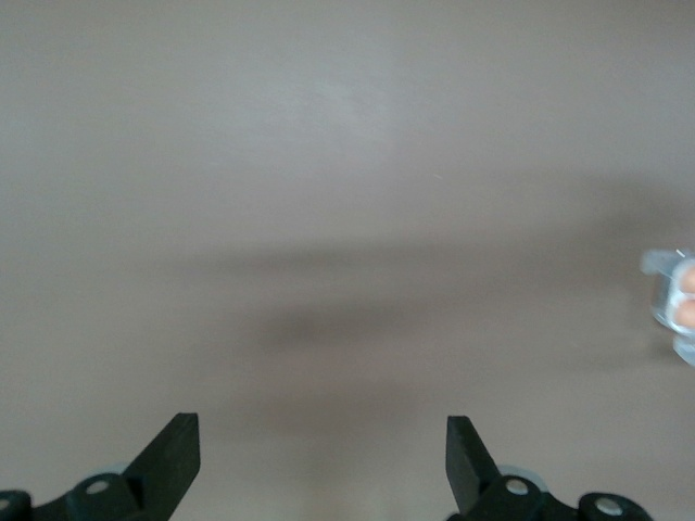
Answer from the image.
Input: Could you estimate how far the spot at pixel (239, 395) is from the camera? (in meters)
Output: 0.584 m.
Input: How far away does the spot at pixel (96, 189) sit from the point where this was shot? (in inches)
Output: That's 20.3 in.
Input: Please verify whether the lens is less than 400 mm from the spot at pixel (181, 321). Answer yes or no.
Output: No
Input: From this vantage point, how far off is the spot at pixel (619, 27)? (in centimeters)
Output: Around 50.7 cm.
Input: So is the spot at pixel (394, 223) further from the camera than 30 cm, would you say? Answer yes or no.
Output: Yes
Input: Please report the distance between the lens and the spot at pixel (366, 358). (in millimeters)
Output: Somewhere near 585 mm.
